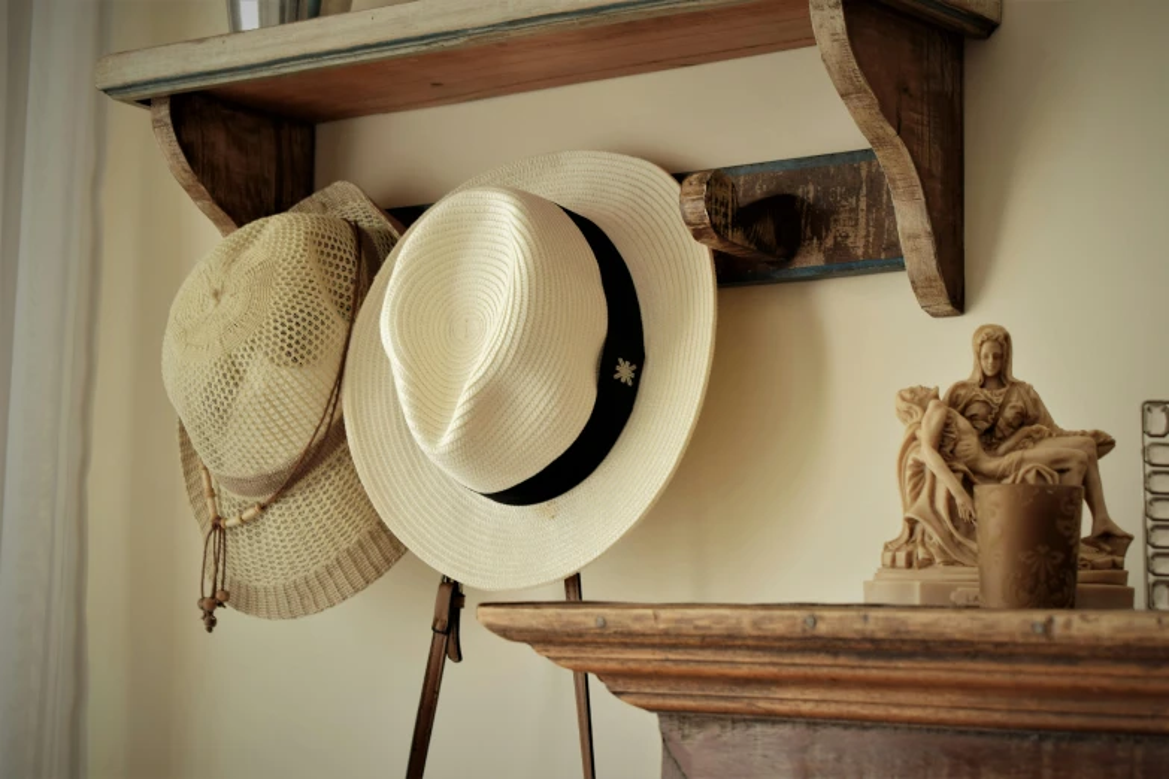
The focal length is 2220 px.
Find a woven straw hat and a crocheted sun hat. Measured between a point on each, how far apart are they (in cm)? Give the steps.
Woven straw hat: pixel (530, 367), depth ≈ 158.5 cm
Crocheted sun hat: pixel (279, 403), depth ≈ 174.5 cm
Gap in the image plane ≈ 20.3 cm
Depth gap = 174.5 - 158.5 = 16.0 cm
Distance = sqrt(gap in the image plane^2 + depth gap^2) = sqrt(20.3^2 + 16.0^2) = 25.8 cm
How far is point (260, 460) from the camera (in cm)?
175.5
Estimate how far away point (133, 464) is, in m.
2.02
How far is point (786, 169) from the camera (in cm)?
169.8
